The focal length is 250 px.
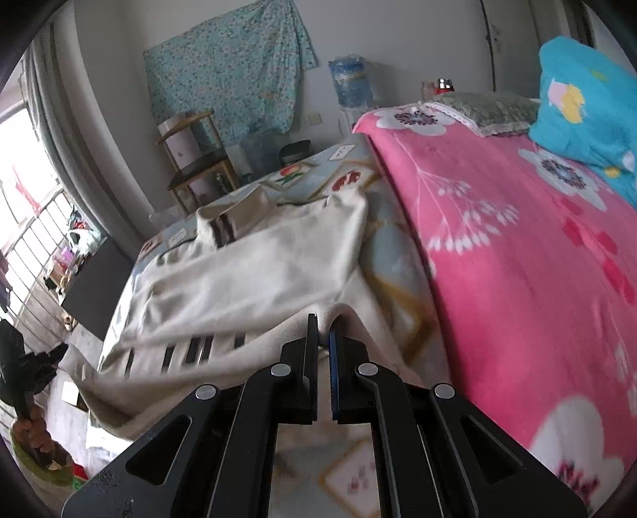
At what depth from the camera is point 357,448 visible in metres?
0.17

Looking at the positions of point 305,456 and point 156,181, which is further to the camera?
point 156,181

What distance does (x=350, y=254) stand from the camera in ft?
1.00

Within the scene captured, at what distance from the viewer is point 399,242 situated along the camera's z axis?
308 mm

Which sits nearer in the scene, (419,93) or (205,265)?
(205,265)

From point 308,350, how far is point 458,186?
1.221ft

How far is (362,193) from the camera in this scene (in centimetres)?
37.4

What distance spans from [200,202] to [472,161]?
6.074 feet

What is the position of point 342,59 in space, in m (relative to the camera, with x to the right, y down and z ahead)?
(0.113, -1.391, 1.261)

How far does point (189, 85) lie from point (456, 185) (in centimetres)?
202.3

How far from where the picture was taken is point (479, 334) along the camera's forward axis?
0.659 feet

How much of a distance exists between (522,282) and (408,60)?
202.3 cm

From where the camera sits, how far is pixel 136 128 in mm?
1204

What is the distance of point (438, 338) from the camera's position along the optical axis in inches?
8.66

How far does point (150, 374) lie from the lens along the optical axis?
0.27 metres

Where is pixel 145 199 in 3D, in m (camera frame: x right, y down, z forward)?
(-1.298, -0.447, 1.372)

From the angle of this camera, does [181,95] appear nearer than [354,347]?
No

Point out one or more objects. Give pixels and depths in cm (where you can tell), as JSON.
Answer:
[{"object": "blue pillow", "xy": [585, 119]}, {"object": "wooden shelf", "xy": [195, 159]}, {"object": "jacket", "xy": [254, 279], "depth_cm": 33.4}, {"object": "pink flowered blanket", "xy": [517, 247], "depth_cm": 23.9}, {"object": "water bottle", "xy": [350, 83]}]
